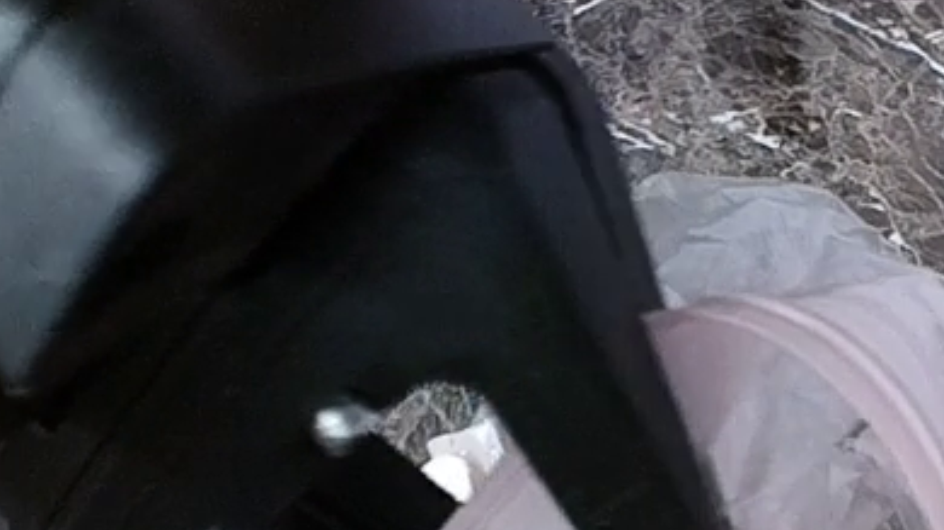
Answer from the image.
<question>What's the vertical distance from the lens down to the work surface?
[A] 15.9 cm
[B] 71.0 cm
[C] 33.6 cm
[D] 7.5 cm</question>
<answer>C</answer>
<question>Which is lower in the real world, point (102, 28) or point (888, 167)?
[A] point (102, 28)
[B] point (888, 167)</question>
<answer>B</answer>
